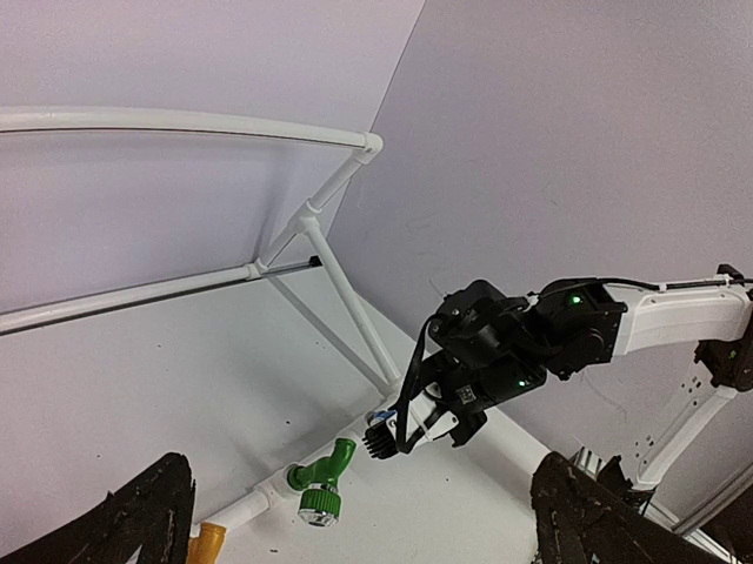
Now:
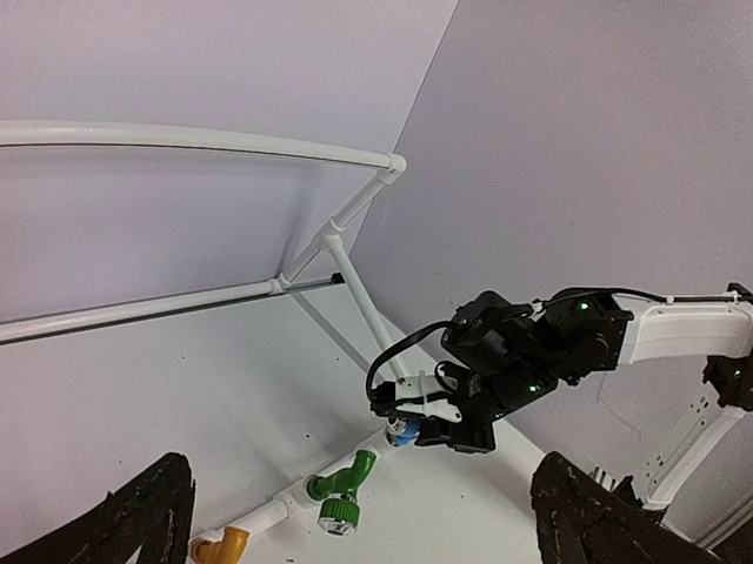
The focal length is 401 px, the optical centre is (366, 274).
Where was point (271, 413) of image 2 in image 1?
[249, 400]
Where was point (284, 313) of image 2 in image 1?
[261, 298]
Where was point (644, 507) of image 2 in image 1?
[633, 487]
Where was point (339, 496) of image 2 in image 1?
[319, 486]
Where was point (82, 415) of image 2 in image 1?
[59, 410]
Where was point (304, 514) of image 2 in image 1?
[285, 504]
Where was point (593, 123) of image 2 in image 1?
[574, 101]
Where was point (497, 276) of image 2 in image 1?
[477, 256]
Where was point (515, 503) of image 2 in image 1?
[501, 484]
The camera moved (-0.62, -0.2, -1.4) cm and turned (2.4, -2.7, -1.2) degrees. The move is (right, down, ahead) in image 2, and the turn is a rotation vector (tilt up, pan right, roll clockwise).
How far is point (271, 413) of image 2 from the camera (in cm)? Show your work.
In image 1: (249, 400)
Lens distortion: too large to triangulate
Estimated depth ≈ 54.5 cm
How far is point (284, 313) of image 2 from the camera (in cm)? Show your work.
In image 1: (261, 298)
Lens distortion: small
With the camera's turn undone = (261, 298) rotated by (-2.4, 2.7, 1.2) degrees = (280, 313)
Disparity in x = 280 − 284 = -4 px, too small to triangulate
Estimated depth ≈ 77.1 cm
